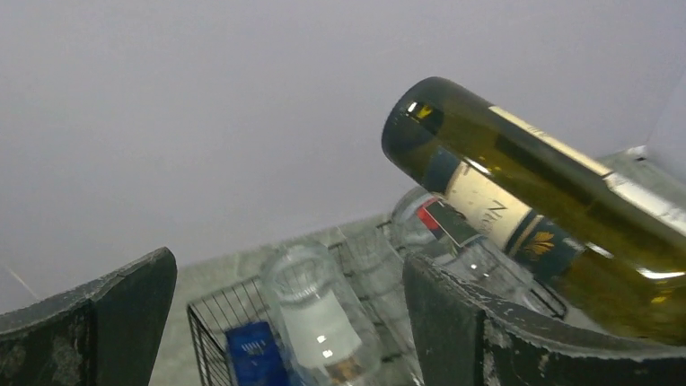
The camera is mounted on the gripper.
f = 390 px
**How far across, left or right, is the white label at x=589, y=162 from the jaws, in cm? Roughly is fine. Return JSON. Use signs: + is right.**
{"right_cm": 17}

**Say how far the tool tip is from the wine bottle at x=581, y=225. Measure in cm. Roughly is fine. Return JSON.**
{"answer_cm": 16}

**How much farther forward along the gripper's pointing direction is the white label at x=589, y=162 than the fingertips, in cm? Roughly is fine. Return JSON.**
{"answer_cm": 8}

